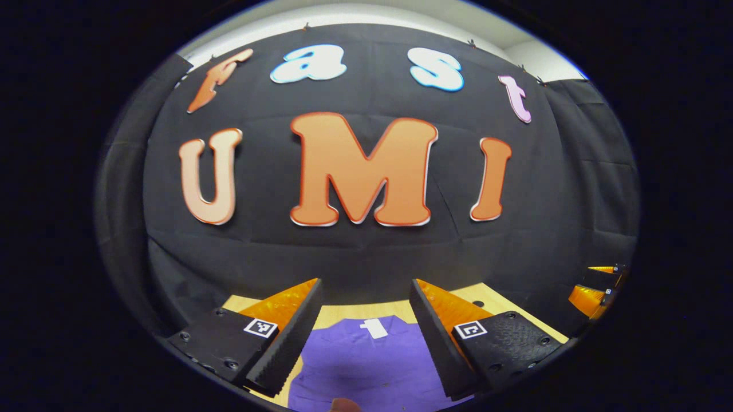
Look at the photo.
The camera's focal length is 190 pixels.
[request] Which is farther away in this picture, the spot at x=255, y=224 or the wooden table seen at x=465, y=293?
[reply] the wooden table seen at x=465, y=293
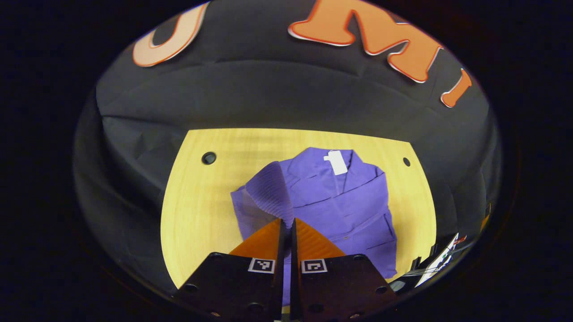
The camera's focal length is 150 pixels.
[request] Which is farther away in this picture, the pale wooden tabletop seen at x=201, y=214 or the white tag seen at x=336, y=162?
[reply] the white tag
